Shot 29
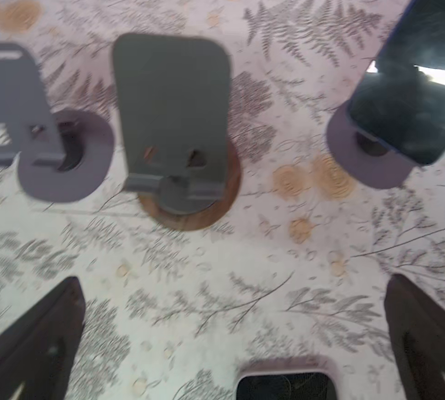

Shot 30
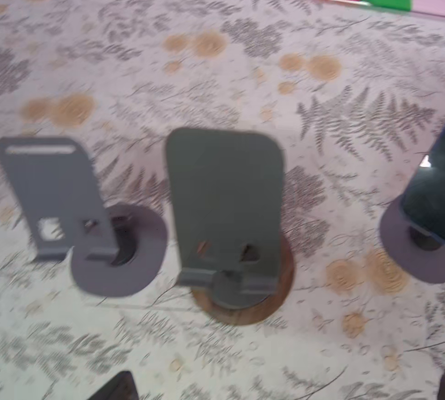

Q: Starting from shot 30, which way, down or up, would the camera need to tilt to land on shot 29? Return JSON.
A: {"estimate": "down"}
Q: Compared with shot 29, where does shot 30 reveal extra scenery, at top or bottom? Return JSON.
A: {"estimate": "top"}
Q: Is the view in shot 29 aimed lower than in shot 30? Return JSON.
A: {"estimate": "yes"}
